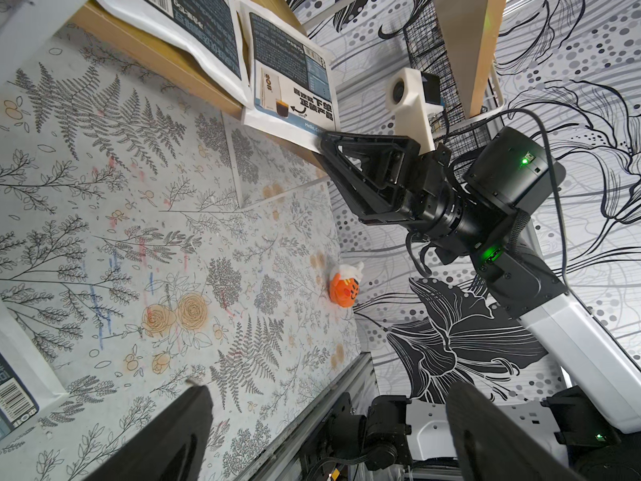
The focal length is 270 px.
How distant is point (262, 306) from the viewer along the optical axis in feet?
1.37

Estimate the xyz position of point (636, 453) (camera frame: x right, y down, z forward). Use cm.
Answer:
(34.0, 21.4, 28.3)

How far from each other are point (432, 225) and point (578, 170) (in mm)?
594

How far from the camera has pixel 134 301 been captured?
0.25 m

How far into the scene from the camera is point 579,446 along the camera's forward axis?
0.32 m

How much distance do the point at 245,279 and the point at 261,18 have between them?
28.9cm

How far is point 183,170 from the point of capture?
13.46 inches

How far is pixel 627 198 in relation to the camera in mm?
562

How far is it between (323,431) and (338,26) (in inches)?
31.69

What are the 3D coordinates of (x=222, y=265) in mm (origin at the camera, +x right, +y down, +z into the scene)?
(-130, 32, 360)

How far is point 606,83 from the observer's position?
0.59 meters

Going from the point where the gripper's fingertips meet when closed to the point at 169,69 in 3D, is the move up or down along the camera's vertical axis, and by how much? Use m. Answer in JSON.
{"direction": "up", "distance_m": 0.140}

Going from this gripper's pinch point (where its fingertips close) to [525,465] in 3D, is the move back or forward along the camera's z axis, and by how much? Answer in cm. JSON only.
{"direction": "back", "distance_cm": 3.7}

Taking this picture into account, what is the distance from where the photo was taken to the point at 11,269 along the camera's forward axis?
190mm

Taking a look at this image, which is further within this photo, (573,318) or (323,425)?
(323,425)

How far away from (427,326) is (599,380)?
442 millimetres

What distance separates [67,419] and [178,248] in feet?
0.52

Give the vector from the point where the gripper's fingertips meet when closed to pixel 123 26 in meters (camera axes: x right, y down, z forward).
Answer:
(-0.092, -0.143, 0.032)

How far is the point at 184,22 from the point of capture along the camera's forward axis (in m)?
0.15

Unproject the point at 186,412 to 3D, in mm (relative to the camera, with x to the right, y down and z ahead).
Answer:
(-42, 50, 85)

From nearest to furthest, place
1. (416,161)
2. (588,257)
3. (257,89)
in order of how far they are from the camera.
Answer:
(257,89) < (416,161) < (588,257)

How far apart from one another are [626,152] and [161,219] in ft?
2.91

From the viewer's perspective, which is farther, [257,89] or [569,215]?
[569,215]

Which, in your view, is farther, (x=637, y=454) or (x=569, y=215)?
(x=569, y=215)

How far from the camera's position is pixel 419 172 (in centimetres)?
23.9

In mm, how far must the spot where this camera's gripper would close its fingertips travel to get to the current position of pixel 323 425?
448

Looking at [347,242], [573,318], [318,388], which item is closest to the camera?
[573,318]
